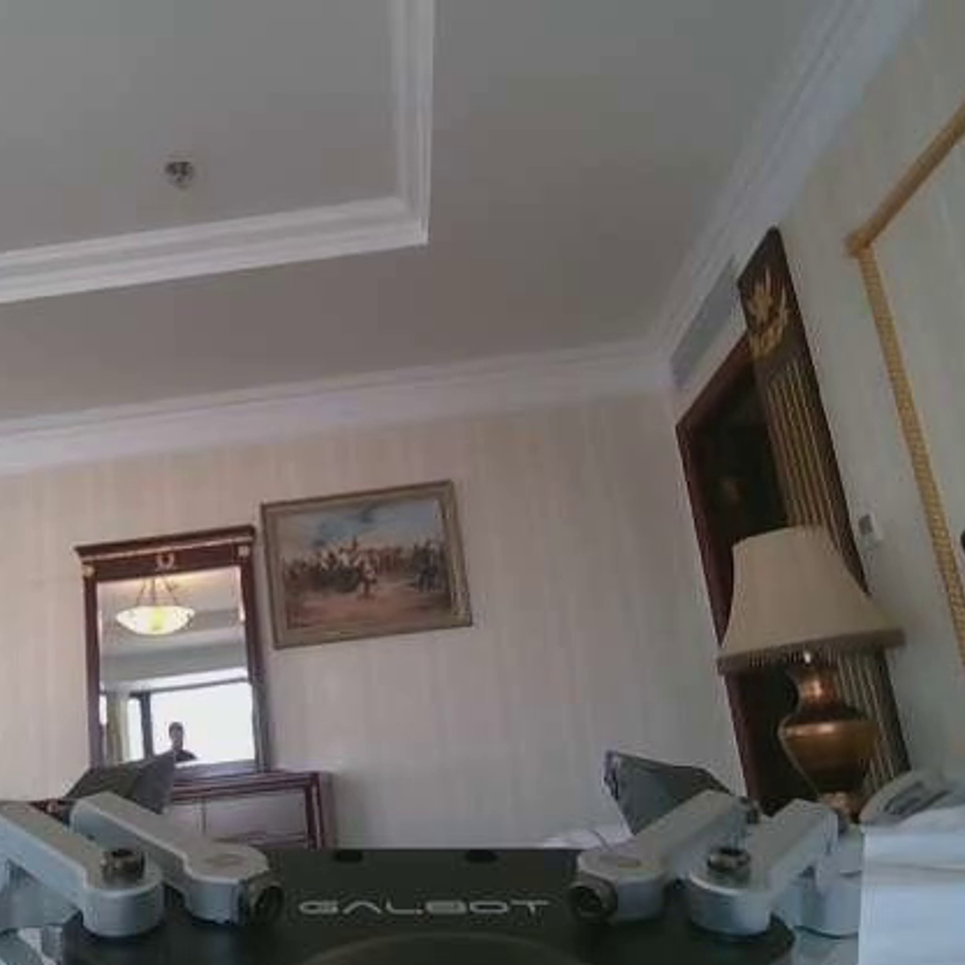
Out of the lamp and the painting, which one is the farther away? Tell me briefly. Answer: The painting.
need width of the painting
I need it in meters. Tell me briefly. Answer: Approximately 0.79 meters.
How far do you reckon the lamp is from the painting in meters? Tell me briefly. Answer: Roughly 1.88 meters in a straight line.
